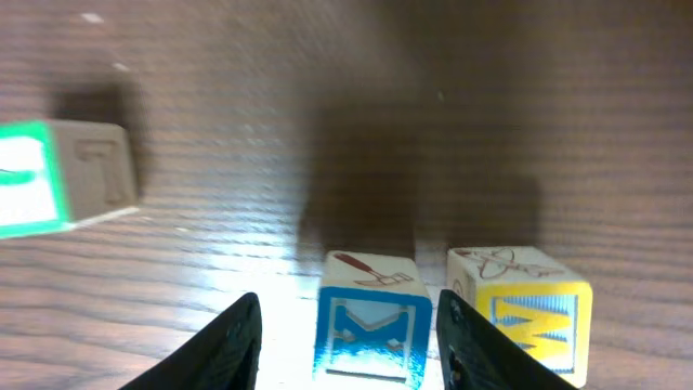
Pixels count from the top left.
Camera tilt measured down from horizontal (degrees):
81
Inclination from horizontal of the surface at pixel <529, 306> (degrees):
3
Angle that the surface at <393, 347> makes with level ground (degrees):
1
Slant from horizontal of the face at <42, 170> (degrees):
3
